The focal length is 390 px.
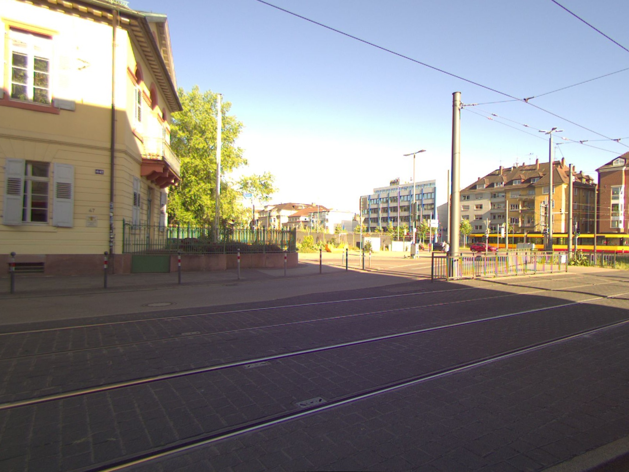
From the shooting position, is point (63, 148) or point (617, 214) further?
point (617, 214)

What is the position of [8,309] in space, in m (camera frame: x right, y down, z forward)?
(-5.82, 1.36, 7.82)

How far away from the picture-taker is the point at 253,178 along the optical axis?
195ft

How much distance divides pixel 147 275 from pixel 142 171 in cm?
559

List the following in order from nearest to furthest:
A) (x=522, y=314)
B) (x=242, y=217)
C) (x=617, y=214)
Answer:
(x=522, y=314), (x=242, y=217), (x=617, y=214)

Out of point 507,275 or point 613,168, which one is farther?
point 613,168

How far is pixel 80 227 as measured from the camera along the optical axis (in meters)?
13.9

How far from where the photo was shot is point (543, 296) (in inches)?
350

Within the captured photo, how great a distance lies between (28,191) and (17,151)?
1.24 metres

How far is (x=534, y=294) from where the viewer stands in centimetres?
928

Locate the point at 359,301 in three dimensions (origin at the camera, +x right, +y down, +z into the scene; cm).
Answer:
(97, 135, 821)

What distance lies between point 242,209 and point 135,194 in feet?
146

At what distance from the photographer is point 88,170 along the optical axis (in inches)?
552

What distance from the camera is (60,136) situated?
13.6m

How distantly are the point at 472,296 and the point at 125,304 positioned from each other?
775 centimetres

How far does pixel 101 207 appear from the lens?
14193 millimetres

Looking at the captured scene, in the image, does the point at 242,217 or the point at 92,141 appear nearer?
the point at 92,141

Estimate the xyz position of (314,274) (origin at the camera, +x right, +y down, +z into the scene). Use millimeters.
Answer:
(25, 1432, 15000)

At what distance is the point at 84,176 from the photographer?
45.8ft

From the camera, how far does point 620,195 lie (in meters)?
75.1

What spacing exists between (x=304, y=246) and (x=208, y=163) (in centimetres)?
1842

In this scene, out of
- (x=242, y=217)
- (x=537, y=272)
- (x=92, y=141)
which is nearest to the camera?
(x=92, y=141)

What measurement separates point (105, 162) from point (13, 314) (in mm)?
8149
